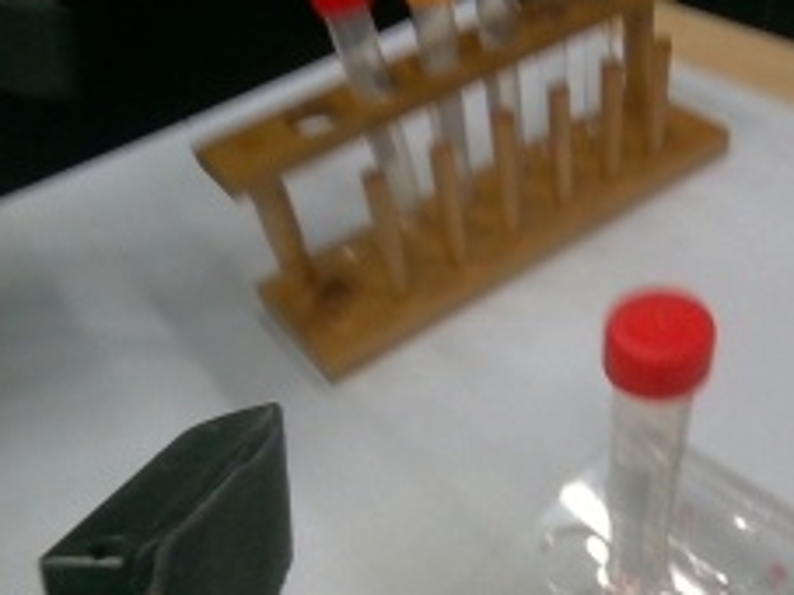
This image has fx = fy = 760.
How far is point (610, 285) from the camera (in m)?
0.340
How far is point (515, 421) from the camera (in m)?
0.294
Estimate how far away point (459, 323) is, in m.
0.333
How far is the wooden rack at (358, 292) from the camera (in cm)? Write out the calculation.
Real size ≈ 19.4 cm
Edges: (277, 257), (670, 50)
Size in the image = √((670 − 277)² + (257 − 50)²) = 444 px
Distance = focal length × real size ÷ size in the image = 760 × 19.4 ÷ 444 = 33.2 cm
